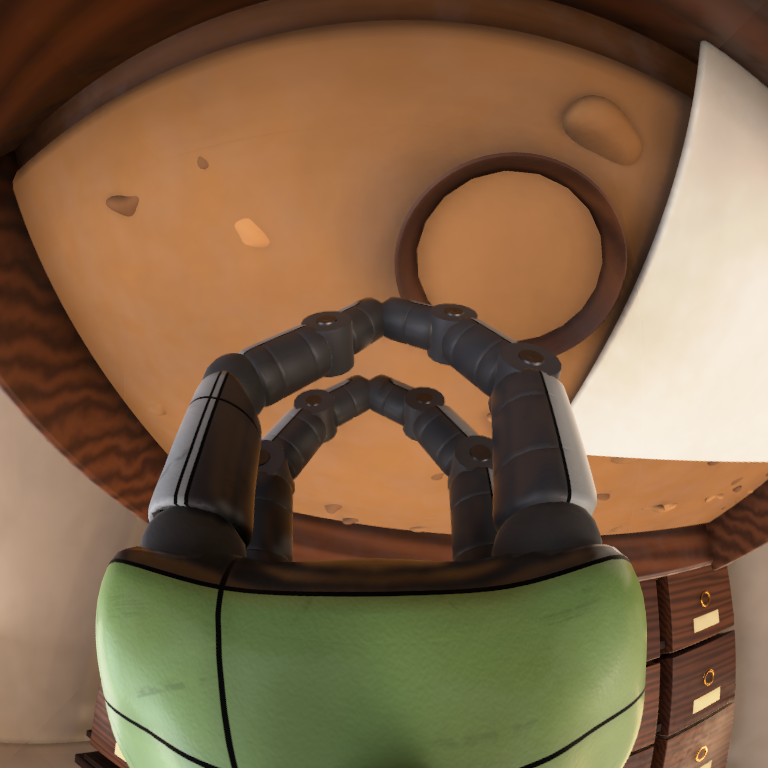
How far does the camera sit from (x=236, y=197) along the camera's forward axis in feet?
0.519

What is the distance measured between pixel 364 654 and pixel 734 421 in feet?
1.332

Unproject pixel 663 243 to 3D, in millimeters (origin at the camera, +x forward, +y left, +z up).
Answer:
(123, -153, 77)

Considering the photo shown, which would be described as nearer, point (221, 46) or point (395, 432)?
point (221, 46)

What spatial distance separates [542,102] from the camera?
10.1cm

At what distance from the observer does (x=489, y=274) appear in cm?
15.8

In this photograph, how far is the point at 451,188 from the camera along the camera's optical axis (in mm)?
131

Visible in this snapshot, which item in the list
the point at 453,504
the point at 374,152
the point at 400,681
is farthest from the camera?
the point at 374,152

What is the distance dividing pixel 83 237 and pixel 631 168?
0.387 meters

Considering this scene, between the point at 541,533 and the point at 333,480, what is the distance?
1.265 ft

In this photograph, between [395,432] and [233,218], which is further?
[395,432]

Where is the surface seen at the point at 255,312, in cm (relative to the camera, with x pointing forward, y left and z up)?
(22.1, 9.2, 5.1)

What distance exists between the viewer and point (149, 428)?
40.2 cm

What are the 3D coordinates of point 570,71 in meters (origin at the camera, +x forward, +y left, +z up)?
(0.085, -0.085, 0.143)

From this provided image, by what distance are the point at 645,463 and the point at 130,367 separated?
0.602 meters

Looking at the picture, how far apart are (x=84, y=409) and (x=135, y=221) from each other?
1.019 ft

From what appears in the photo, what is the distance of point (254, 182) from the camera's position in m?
0.151

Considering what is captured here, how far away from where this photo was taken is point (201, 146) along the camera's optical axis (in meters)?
0.133

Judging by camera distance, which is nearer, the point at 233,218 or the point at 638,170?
the point at 638,170

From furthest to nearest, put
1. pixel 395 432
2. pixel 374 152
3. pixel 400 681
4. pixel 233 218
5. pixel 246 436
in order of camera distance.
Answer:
1. pixel 395 432
2. pixel 233 218
3. pixel 374 152
4. pixel 246 436
5. pixel 400 681

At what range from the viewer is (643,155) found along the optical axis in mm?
103

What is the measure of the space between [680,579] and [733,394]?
2.003 meters

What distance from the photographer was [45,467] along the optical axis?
1049 mm
